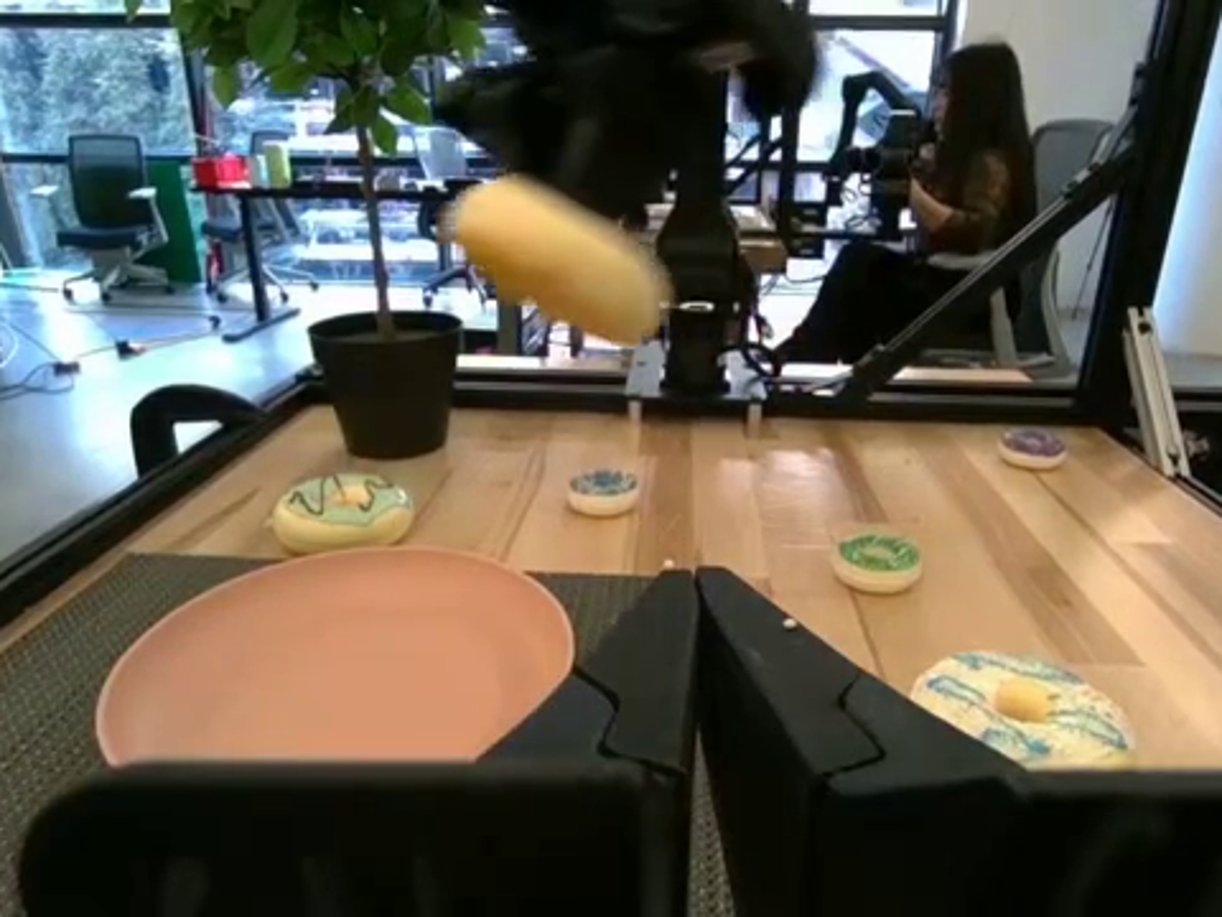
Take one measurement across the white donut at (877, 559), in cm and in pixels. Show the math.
Physical span ≈ 4.9 cm
Edge pixels: (831, 562), (920, 562)
Span in pixels = 920 - 831 = 89 px
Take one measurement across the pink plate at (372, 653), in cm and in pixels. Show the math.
Physical span ≈ 19.2 cm
Edge pixels: (122, 656), (570, 653)
Span in pixels = sqrt((570 - 122)^2 + (656 - 653)^2) = 448 px
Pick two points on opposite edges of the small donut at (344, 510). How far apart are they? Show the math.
Physical span ≈ 8.0 cm
Edge pixels: (272, 520), (411, 503)
Span in pixels = sqrt((411 - 272)^2 + (520 - 503)^2) = 140 px
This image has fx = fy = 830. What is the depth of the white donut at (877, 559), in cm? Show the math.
Distance = focal length * physical span / span in pixels = 830 * 4.9 / 89 = 45.7 cm
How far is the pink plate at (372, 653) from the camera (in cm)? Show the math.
Distance = focal length * physical span / span in pixels = 830 * 19.2 / 448 = 35.6 cm
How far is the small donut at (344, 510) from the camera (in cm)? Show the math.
Distance = focal length * physical span / span in pixels = 830 * 8.0 / 140 = 47.4 cm
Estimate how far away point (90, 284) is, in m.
4.50
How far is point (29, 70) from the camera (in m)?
4.12
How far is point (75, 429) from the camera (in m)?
3.18
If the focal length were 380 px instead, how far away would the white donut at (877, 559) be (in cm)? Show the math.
Distance = focal length * physical span / span in pixels = 380 * 4.9 / 89 = 20.9 cm
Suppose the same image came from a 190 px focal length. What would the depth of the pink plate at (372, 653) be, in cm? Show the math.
Distance = focal length * physical span / span in pixels = 190 * 19.2 / 448 = 8.1 cm
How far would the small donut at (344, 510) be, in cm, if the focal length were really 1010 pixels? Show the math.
Distance = focal length * physical span / span in pixels = 1010 * 8.0 / 140 = 57.7 cm
